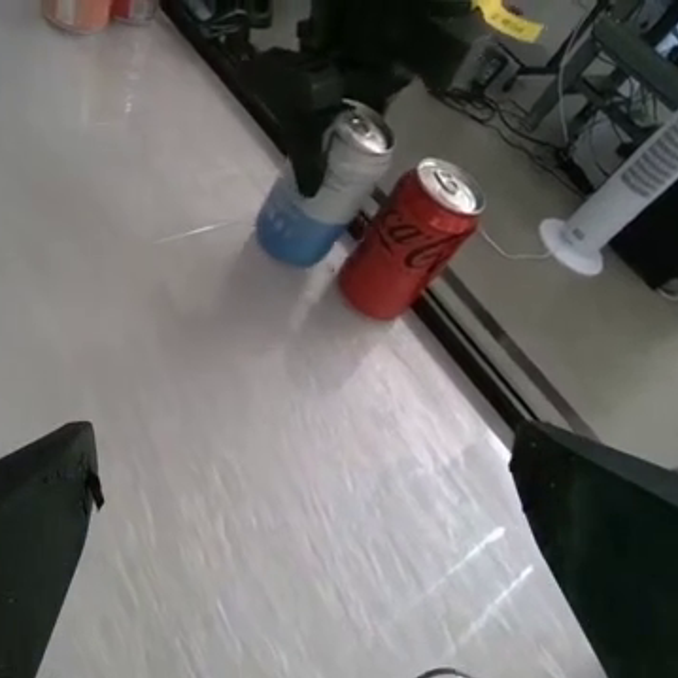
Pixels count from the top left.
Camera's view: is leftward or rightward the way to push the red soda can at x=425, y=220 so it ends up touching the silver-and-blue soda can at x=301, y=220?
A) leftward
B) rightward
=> A
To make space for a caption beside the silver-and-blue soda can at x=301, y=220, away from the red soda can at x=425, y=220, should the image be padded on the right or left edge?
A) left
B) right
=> A
